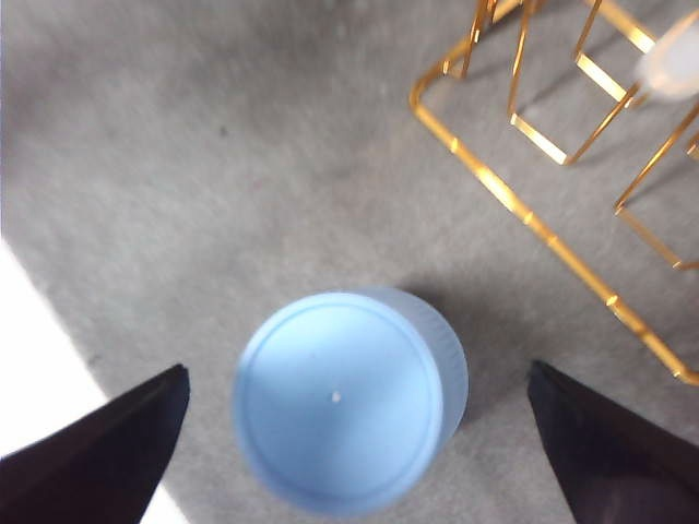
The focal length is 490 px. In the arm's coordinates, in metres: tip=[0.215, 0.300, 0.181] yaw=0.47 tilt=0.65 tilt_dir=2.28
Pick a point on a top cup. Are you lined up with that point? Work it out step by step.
Top cup: pixel (338, 399)
Going straight down, the gripper lands at: (370, 379)
Offset right in the image ≈ -0.009 m
Offset up in the image ≈ -0.005 m
Image right, in the arm's axes = (cos(yaw), sin(yaw)) = (cos(0.47), sin(0.47)) = (0.892, 0.453)
Image up, in the arm's axes = (-sin(yaw), cos(yaw)) = (-0.453, 0.892)
Move = offset right * image right + offset up * image up = -0.009 * (0.892, 0.453) + (-0.005) * (-0.453, 0.892) = (-0.006, -0.009) m
New position = tip + move = (0.215, 0.300) + (-0.006, -0.009) = (0.209, 0.291) m
Length of the move = sqrt((-0.006)^2 + (-0.009)^2) = 0.011 m
Lined up (within 0.02 m)? 0.011 < 0.02, so yes
